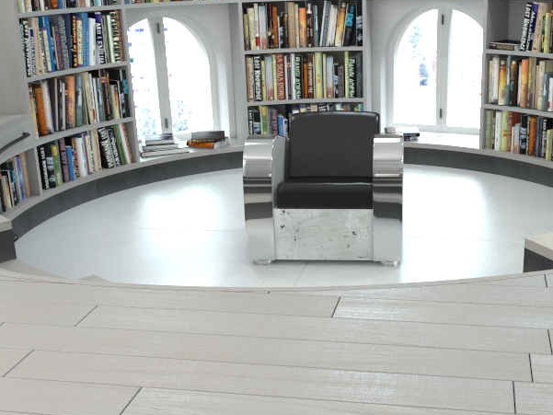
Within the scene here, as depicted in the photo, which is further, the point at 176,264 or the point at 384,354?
the point at 176,264

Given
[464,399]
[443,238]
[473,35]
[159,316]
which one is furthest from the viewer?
[473,35]

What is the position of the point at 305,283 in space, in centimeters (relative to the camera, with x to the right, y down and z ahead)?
(15, 38, 406)

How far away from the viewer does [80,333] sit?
1976 millimetres

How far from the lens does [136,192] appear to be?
19.3 feet

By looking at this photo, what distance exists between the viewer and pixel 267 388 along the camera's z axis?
1670 millimetres

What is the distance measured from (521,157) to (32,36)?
3367mm

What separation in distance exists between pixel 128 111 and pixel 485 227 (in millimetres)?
2674

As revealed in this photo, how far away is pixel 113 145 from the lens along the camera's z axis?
231 inches

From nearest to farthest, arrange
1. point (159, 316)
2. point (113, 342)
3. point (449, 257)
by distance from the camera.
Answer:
point (113, 342) < point (159, 316) < point (449, 257)

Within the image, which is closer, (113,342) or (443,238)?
(113,342)

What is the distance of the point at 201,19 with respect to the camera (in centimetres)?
641

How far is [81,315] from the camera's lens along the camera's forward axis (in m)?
2.08

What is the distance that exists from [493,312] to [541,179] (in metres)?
3.91

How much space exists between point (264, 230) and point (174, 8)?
2.70 metres

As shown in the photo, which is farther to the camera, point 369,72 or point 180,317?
point 369,72

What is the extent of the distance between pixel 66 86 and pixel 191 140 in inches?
45.9

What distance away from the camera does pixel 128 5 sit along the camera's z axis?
5.72 m

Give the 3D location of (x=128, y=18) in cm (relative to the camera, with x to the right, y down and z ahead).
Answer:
(-109, -139, 613)

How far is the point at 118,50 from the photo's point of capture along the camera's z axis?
18.8 feet

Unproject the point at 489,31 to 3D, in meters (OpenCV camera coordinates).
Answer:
(1.52, -1.25, 5.79)

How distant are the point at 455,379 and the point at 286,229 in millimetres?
2623

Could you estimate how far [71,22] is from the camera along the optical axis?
542 cm
